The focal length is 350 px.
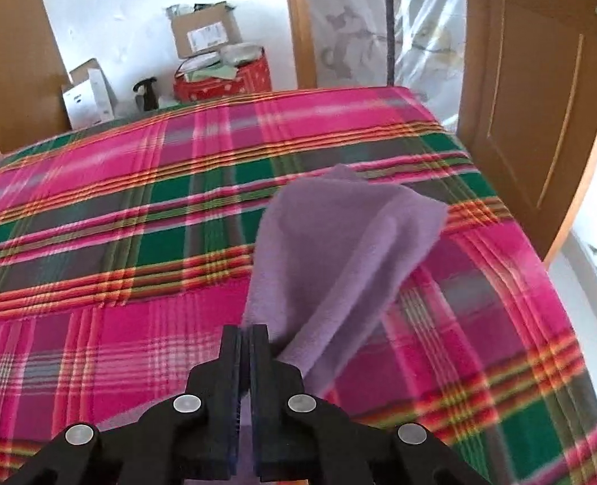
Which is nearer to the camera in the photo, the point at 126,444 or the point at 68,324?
the point at 126,444

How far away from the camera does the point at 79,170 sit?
350 millimetres

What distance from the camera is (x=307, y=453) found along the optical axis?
67mm

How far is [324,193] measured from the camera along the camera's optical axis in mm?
212

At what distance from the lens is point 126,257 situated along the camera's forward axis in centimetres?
24.3

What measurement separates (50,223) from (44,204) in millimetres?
48

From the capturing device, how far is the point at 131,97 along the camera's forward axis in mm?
1243

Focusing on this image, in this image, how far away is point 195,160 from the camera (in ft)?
1.112

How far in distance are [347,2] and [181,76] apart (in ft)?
2.761

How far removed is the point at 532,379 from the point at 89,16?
5.139ft

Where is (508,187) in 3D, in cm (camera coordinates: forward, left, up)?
(115.3, -81.3, 20.4)

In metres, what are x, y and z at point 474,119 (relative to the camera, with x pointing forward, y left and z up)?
(1.443, -0.857, 0.574)

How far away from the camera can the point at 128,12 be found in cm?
99.4

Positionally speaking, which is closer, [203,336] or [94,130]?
[203,336]

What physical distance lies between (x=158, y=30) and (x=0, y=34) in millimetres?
604

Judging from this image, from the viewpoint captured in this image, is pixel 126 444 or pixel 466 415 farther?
pixel 466 415

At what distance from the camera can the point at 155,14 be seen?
1020 mm

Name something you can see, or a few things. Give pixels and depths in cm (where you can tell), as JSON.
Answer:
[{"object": "purple cloth", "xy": [336, 251], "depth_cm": 19.2}, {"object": "door", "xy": [539, 53]}]
